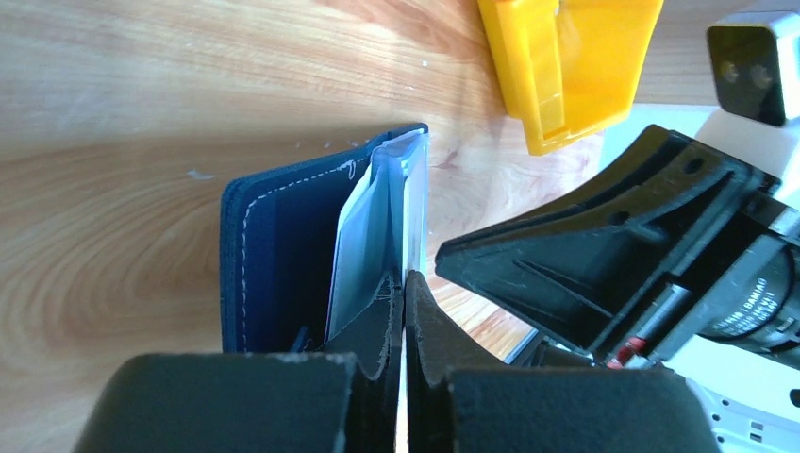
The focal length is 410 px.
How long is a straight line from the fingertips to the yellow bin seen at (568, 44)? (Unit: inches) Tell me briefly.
Looks like 10.2 in.
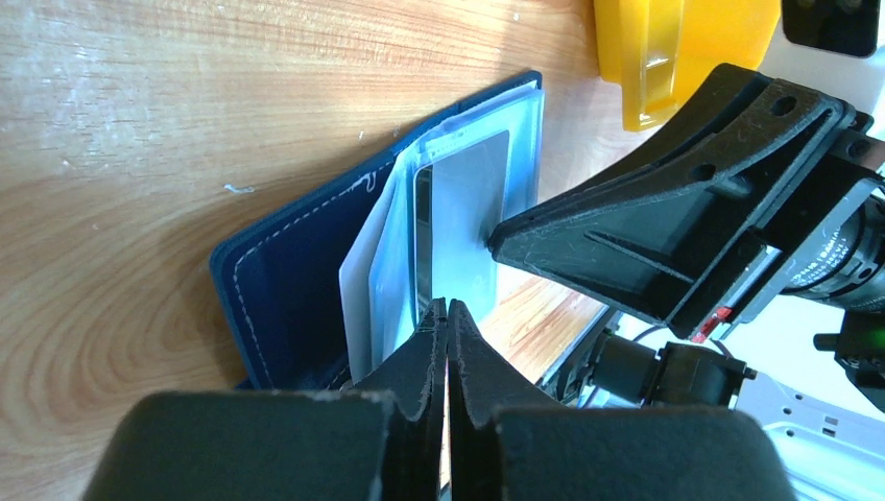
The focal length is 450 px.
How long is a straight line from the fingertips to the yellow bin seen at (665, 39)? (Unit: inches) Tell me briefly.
Looks like 6.5 in.
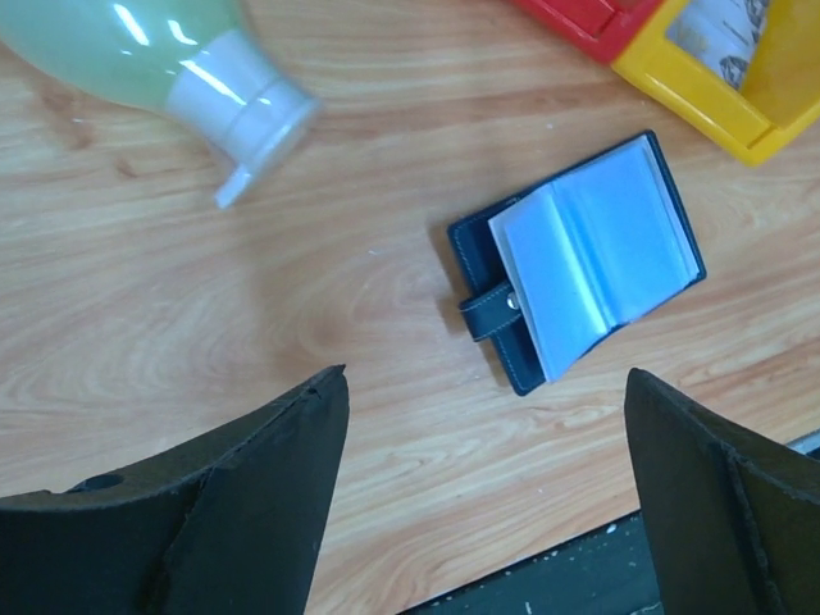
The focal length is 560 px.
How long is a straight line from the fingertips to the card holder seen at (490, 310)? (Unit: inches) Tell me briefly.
Looks like 5.4 in.
